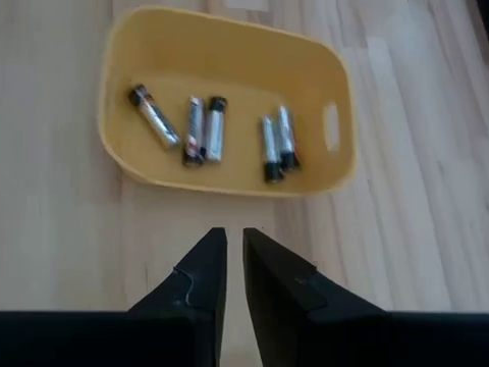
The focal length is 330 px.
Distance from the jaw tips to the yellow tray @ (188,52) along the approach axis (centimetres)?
Estimated 15.3 centimetres.
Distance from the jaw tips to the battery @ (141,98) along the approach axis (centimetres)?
Estimated 14.1 centimetres.
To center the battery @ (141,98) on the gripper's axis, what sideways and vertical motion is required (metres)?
To center the battery @ (141,98) on the tool axis, the gripper moves 0.052 metres left and 0.032 metres up.
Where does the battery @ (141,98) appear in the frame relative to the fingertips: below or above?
In the frame, the battery @ (141,98) is above the fingertips.
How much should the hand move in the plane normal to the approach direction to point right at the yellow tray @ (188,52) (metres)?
It's 0.018 metres left and 0.062 metres up in the gripper's frame.
